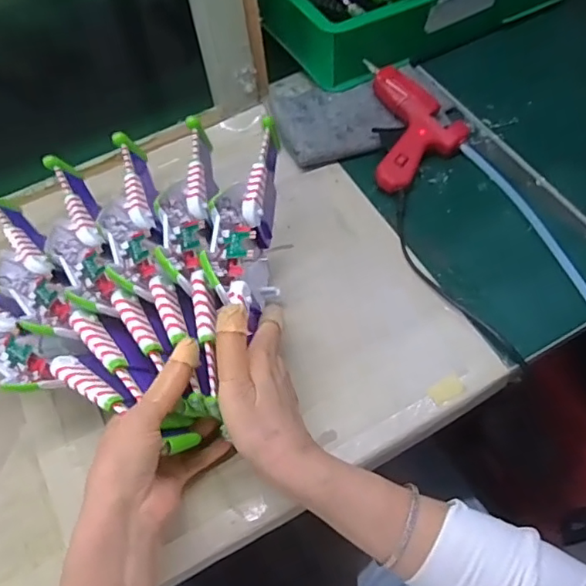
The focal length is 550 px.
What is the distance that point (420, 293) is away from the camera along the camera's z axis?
1.680ft

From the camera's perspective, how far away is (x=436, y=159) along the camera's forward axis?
593 millimetres

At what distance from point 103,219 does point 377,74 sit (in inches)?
13.44

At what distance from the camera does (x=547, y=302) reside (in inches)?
19.60

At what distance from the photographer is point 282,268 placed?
53.1 centimetres

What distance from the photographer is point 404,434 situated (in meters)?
0.43

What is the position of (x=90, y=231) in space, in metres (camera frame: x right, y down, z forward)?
(-0.170, -0.049, 0.474)

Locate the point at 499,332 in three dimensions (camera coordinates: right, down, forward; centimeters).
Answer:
(18.1, 3.7, 47.6)

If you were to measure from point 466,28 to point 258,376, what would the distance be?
0.53 m

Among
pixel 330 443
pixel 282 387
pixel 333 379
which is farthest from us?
pixel 333 379

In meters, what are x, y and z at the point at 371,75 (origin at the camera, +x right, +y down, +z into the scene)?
(0.088, -0.236, 0.630)

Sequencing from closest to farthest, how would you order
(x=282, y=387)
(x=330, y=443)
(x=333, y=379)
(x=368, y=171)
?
(x=282, y=387)
(x=330, y=443)
(x=333, y=379)
(x=368, y=171)

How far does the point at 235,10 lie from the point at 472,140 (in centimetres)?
27.5

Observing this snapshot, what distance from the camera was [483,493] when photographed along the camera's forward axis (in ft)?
3.24

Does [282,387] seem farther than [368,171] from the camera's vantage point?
No

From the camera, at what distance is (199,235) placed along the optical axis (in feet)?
1.47

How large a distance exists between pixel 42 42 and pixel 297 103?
3.506ft

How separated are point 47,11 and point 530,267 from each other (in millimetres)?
1289

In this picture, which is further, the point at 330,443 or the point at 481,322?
the point at 481,322

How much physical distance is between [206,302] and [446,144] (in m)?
0.32

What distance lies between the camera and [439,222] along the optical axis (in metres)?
0.55

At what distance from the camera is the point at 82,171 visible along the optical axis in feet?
1.84

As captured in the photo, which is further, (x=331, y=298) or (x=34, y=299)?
(x=331, y=298)
